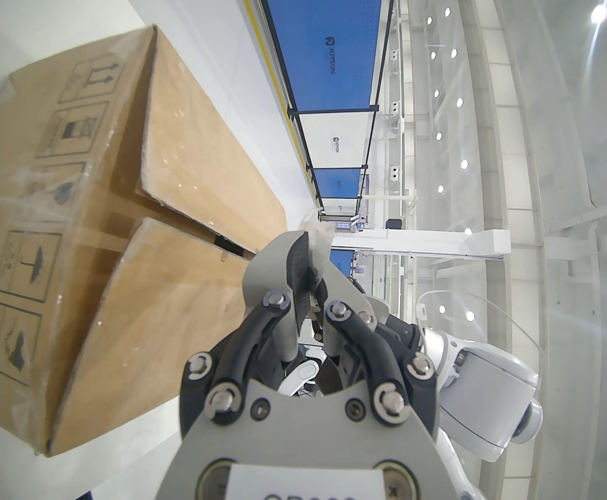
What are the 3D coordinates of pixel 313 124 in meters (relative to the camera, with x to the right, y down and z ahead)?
(0.034, -1.703, 3.033)

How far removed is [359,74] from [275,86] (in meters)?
0.87

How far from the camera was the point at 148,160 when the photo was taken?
116 mm

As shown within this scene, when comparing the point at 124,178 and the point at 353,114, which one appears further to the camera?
the point at 353,114

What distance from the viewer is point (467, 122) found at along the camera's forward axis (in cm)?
543.0

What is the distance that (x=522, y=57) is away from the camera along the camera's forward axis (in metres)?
4.36

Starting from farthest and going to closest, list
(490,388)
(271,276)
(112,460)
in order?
(112,460) > (490,388) > (271,276)

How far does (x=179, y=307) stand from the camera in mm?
156

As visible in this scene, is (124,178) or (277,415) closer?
(277,415)

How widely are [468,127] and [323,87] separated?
16.357 feet

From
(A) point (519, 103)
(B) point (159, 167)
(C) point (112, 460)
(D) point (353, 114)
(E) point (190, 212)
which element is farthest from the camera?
(A) point (519, 103)

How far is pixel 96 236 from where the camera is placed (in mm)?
106

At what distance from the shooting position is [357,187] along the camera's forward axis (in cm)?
462.7

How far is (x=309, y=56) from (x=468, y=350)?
8.987 feet

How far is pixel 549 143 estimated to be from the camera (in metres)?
4.04

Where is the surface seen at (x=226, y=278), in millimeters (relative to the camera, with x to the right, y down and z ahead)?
(-78, 26, 209)

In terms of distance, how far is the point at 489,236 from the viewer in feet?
14.92

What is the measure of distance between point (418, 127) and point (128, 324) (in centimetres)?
817.8

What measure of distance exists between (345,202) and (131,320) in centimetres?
535.3

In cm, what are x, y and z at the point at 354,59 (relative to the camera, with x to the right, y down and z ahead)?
(41.5, -183.0, 209.5)

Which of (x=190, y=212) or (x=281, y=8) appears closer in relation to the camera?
(x=190, y=212)

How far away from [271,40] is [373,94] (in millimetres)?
1196

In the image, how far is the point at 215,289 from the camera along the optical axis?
0.641 ft
